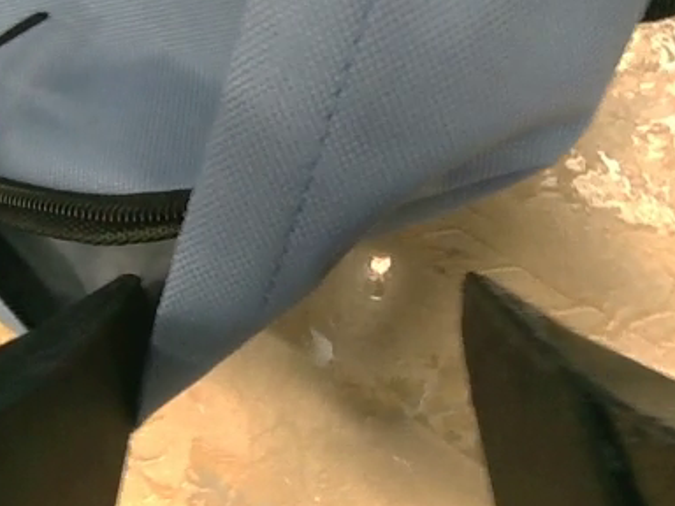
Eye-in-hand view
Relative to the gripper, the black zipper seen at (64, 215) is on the left.
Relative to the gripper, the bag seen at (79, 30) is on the left.
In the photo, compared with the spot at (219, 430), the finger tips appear higher.
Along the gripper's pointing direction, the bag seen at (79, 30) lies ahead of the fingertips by 0.07 meters.
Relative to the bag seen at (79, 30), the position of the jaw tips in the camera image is lower.
